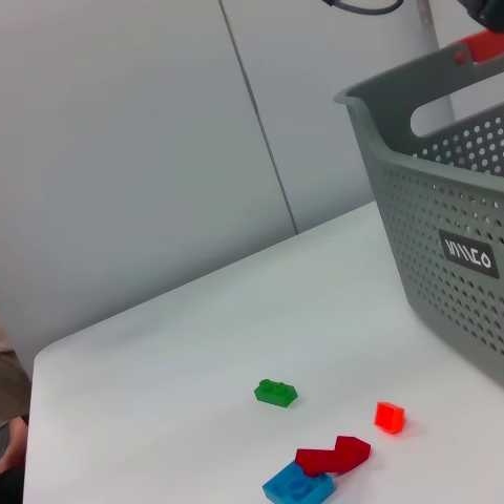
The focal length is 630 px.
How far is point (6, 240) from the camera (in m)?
0.767
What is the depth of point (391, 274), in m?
0.636
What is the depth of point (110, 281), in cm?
81.3
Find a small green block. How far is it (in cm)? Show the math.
Pixel: (280, 394)
Opposite edges: (256, 388), (295, 398)
Size in pixels = √((295 - 256)² + (398 - 388)²) = 40 px
Physical size ≈ 3.4 cm
Distance = focal length × physical size / size in pixels = 630 × 3.4 / 40 = 53.5 cm
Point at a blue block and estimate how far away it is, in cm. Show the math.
Pixel: (290, 487)
Opposite edges: (266, 483), (333, 483)
Size in pixels = 333 - 266 = 67 px
Physical size ≈ 4.3 cm
Distance = focal length × physical size / size in pixels = 630 × 4.3 / 67 = 40.4 cm
